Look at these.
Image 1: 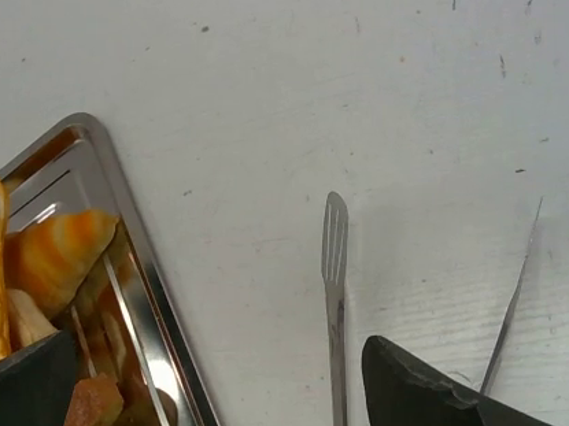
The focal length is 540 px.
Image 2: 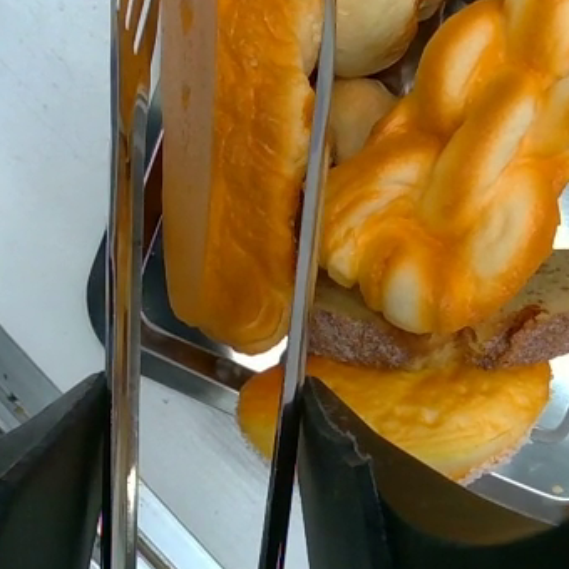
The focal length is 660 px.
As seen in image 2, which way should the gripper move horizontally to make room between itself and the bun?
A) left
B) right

A

